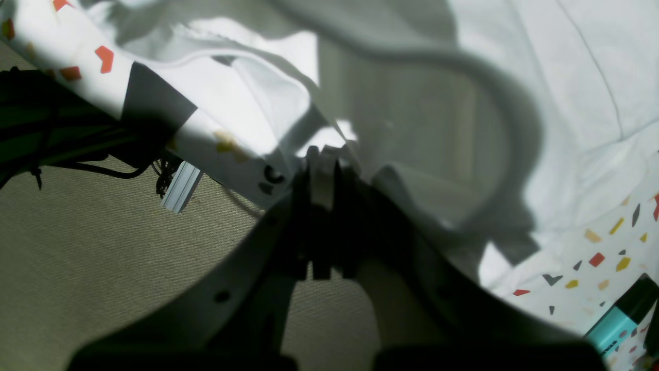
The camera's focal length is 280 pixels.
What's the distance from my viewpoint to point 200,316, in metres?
Around 0.051 metres.

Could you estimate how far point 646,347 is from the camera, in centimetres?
Somewhere near 21.7 centimetres.

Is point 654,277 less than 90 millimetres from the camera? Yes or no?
No

